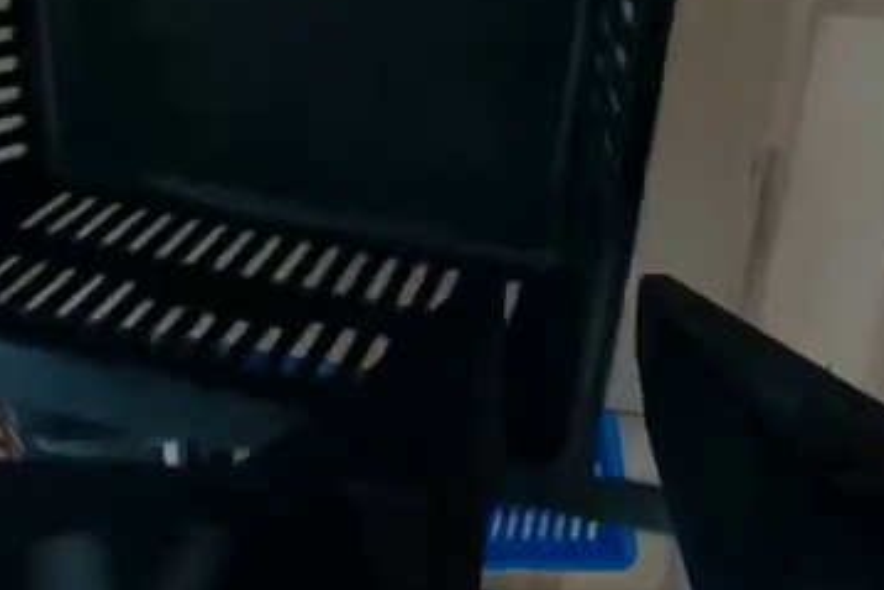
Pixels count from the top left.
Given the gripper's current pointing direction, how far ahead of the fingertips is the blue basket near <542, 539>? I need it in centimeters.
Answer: 15.3
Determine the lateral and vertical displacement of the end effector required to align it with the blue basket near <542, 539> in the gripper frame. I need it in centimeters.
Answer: 0.1 right, then 18.8 down
